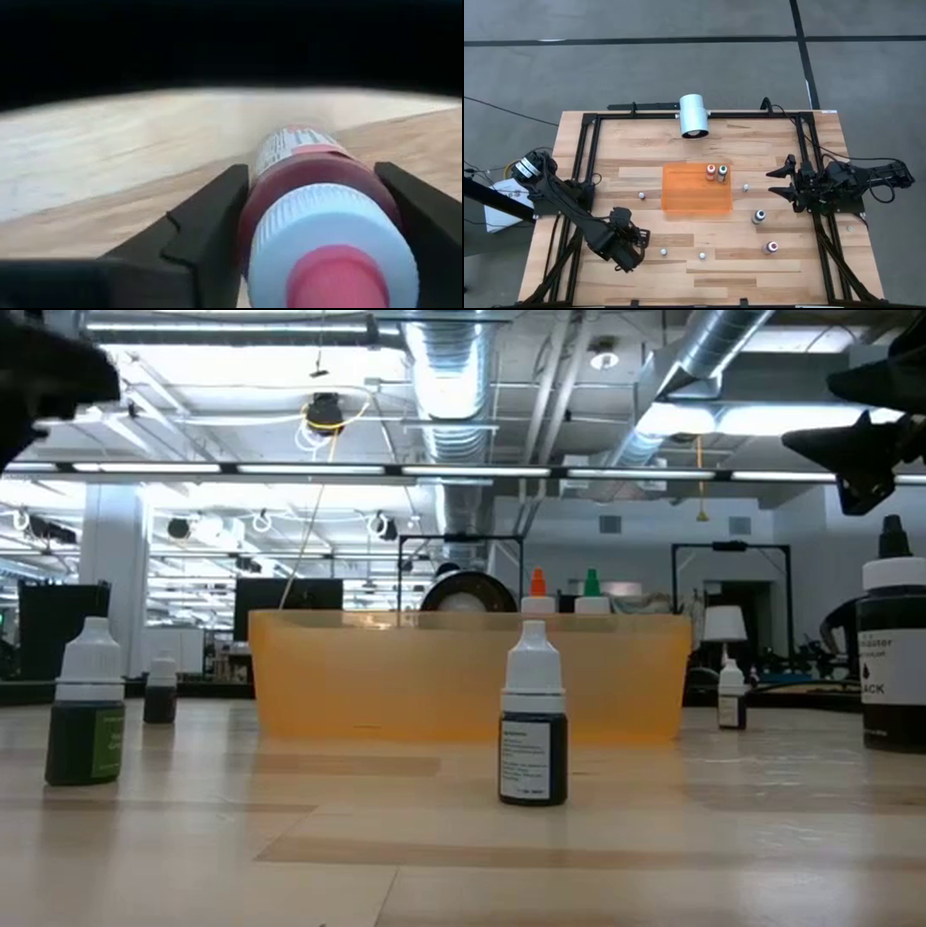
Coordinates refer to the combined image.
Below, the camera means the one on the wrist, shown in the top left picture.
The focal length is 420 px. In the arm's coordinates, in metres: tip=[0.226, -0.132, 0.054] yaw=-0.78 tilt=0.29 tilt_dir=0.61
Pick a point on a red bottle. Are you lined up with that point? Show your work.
Red bottle: at (312, 214)
Where the gripper would land: (316, 184)
Gap right in the picture: about -0.006 m
Gap up in the picture: about 0.005 m (measured parallel to the ground, though from here the point appears below the landing spot)
Picture right, in the arm's axes = (cos(yaw), sin(yaw)) = (cos(-0.78), sin(-0.78)) = (0.711, -0.703)
Picture up, in the arm's axes = (-sin(yaw), cos(yaw)) = (0.703, 0.711)
Move = gap right * picture right + gap up * picture up = -0.006 * (0.711, -0.703) + 0.005 * (0.703, 0.711) = (-0.001, 0.008) m
New position = tip + move = (0.226, -0.132) + (-0.001, 0.008) = (0.225, -0.124) m
Distance to move = sqrt((-0.001)^2 + 0.008^2) = 0.008 m
Lined up (within 0.02 m)? 0.008 < 0.02, so yes
